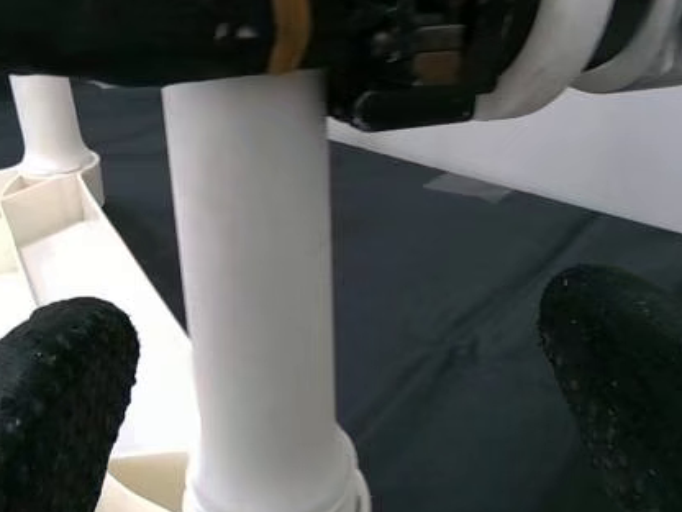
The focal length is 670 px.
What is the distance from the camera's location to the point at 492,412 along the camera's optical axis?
0.959 feet

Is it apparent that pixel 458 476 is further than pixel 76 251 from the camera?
No

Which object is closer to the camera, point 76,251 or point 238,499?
point 238,499

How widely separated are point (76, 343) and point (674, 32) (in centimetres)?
13.8

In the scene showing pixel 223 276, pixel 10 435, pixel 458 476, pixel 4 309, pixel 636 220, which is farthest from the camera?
pixel 636 220

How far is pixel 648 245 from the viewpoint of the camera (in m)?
0.429

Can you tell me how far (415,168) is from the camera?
55.3 centimetres

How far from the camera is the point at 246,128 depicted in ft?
0.442

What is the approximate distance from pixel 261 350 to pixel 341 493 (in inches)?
2.40

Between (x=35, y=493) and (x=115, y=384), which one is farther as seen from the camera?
(x=115, y=384)

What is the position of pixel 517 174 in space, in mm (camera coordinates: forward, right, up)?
(512, 135, 63)

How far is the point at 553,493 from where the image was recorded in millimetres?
258

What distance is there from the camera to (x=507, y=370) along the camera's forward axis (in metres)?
0.319

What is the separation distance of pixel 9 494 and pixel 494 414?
10.07 inches

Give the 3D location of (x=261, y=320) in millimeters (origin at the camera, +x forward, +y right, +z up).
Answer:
(160, -19, -16)

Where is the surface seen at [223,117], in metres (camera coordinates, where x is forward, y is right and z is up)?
(0.133, -0.024, 0.029)

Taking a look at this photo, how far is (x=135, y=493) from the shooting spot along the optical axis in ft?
0.720

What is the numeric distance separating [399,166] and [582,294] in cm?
47.4

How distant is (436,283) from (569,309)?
11.87 inches

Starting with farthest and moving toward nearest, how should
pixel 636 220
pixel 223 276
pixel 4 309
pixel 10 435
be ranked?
pixel 636 220
pixel 4 309
pixel 223 276
pixel 10 435

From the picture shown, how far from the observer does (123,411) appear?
9.1 centimetres

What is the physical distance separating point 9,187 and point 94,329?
383 mm

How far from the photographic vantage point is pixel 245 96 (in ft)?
0.425
